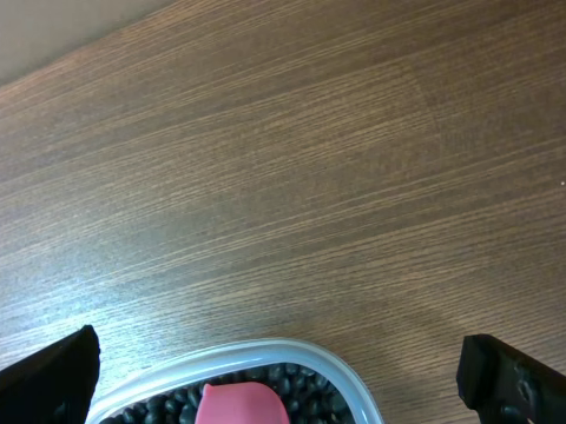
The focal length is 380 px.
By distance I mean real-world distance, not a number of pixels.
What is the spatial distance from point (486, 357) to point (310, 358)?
102mm

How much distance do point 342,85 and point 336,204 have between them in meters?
0.089

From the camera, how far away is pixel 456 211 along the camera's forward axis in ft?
0.785

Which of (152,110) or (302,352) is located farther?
(152,110)

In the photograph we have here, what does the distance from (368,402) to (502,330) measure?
4.11 inches

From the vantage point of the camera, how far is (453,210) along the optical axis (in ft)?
0.787

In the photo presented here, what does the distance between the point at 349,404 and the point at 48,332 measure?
0.799 feet

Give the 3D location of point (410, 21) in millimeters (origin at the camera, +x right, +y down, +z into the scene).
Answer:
(93, -138, 274)

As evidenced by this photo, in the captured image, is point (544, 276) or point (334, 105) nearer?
point (544, 276)

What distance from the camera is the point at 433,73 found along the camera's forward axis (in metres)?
0.262

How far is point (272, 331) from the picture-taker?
0.824 ft

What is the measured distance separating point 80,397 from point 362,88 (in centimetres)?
24.9

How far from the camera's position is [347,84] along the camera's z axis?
276 millimetres

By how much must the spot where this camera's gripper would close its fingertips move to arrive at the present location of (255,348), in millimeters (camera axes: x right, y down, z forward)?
(-14, 31, 88)

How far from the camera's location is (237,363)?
0.185 metres

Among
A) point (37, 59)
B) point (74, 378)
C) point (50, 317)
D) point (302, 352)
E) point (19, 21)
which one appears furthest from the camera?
point (37, 59)

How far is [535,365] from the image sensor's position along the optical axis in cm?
7.4

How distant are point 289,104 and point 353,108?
47mm

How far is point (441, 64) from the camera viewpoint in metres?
0.262

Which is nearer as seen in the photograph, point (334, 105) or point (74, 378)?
point (74, 378)

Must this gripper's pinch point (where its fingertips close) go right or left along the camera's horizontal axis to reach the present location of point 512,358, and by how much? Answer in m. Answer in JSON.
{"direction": "right", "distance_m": 0.047}

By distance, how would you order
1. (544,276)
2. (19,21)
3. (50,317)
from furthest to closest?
(19,21), (50,317), (544,276)

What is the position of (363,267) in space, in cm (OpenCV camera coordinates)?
(5.2, 3.6, 24.6)

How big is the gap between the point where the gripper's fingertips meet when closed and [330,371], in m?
0.090

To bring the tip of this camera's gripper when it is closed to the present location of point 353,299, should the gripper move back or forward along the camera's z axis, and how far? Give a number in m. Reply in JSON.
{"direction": "forward", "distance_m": 0.149}

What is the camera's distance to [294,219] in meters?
0.264

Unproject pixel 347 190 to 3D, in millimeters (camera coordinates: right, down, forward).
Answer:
(44, -15, 260)
